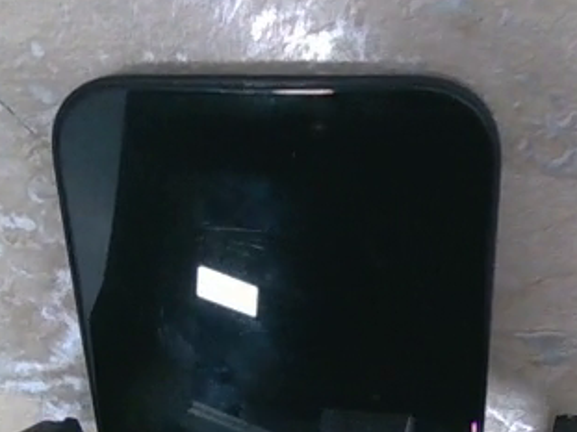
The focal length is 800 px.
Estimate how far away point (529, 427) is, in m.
0.153
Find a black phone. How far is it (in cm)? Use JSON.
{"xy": [282, 199], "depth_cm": 12.9}
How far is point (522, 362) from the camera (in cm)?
14.7
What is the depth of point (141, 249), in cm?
13.3
